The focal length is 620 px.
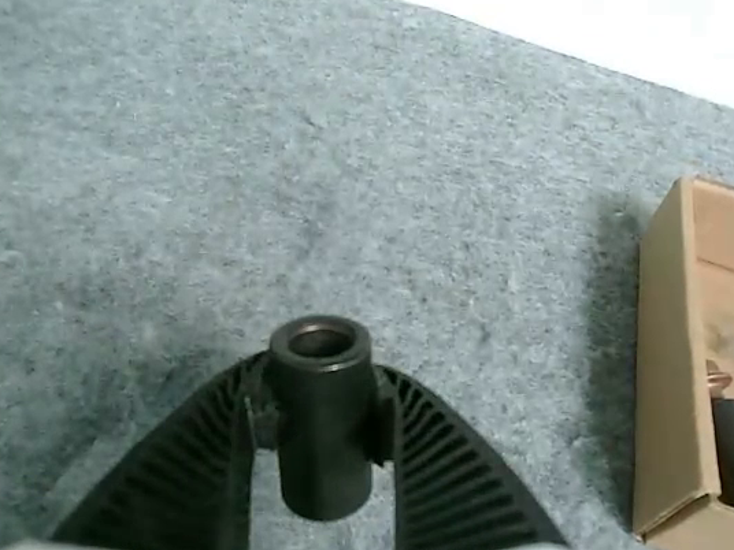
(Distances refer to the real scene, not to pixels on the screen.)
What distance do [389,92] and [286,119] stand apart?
6.7 cm

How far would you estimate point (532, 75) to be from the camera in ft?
1.256

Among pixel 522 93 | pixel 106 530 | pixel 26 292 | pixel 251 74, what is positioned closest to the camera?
pixel 106 530

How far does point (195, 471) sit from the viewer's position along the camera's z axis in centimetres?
9.2

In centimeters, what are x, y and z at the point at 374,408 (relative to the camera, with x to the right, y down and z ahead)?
(0.1, 2.6, 11.9)

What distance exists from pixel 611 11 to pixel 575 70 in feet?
0.129

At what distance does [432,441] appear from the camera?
0.104 meters

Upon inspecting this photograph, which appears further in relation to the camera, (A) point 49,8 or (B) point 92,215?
(A) point 49,8

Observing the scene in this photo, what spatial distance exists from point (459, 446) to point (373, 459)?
0.028 meters

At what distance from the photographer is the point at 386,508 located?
0.636ft

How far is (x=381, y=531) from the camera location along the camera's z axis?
189mm

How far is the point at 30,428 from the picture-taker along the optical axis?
0.617 ft

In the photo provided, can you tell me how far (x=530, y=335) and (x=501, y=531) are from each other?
6.74 inches

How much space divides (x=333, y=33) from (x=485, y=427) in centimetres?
26.3

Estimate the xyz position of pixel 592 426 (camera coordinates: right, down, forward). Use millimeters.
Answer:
(81, 54, 227)

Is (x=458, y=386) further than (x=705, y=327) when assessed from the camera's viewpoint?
No

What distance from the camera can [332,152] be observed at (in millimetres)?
300

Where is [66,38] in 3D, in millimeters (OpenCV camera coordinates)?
(-159, -125, 321)

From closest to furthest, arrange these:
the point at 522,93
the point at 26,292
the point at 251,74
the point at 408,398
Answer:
the point at 408,398, the point at 26,292, the point at 251,74, the point at 522,93

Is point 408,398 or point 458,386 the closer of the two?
point 408,398

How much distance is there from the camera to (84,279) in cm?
22.6

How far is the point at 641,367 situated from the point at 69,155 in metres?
0.251

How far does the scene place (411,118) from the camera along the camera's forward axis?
33.1cm
